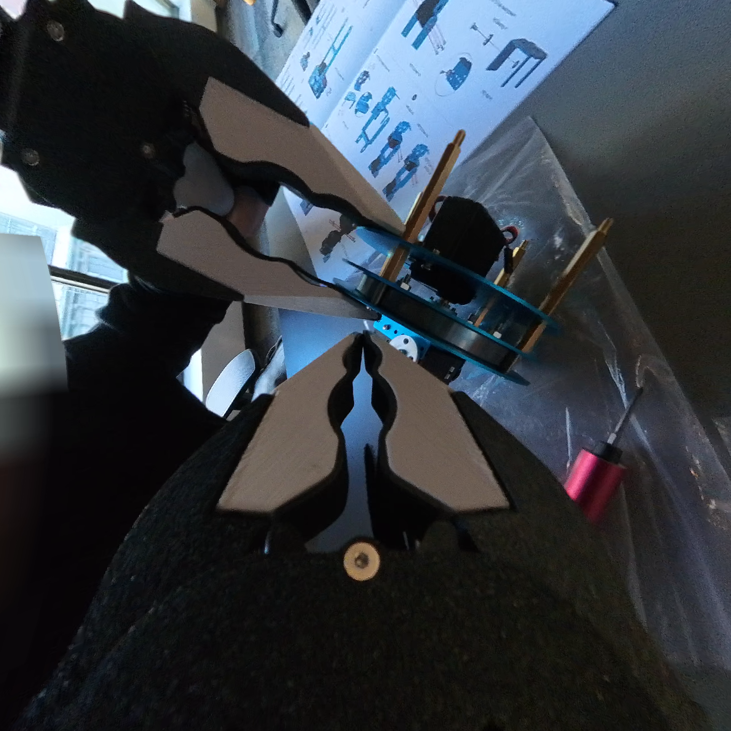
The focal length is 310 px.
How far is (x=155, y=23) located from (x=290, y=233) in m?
0.292

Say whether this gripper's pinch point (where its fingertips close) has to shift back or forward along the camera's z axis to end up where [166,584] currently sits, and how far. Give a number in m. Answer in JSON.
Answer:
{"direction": "back", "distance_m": 0.100}

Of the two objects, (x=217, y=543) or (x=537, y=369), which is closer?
(x=217, y=543)

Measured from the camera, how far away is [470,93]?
0.248 meters

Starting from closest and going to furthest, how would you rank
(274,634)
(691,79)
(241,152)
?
(274,634) → (241,152) → (691,79)

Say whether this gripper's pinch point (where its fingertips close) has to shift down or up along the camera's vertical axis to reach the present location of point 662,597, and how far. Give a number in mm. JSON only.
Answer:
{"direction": "down", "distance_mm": 123}

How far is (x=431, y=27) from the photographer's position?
279 millimetres

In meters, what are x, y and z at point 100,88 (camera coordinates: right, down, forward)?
(-0.097, -0.101, 0.112)

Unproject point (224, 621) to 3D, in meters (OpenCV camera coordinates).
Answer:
(-0.021, 0.037, 0.045)

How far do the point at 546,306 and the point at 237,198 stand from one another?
16.5 centimetres

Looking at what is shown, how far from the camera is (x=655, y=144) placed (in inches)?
6.56

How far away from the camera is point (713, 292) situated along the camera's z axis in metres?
0.145

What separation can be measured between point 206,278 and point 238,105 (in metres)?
0.068

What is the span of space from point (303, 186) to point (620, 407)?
0.192 m

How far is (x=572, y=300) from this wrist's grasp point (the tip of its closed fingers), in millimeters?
130

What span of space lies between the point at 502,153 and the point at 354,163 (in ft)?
0.550

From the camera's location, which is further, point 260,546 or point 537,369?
point 537,369

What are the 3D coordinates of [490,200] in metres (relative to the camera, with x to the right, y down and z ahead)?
(0.092, -0.121, 0.225)

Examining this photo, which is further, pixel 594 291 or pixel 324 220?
pixel 324 220

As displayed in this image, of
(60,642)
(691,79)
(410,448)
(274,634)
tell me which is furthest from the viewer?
(60,642)

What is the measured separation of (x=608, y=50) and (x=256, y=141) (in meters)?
0.227

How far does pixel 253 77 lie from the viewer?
118mm

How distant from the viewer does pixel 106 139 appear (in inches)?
4.60

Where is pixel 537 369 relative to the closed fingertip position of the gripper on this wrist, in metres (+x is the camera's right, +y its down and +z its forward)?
(0.107, 0.018, 0.038)

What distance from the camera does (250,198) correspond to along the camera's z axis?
171 millimetres

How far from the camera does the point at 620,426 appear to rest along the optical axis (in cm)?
15.4

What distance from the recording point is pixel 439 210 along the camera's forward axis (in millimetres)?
142
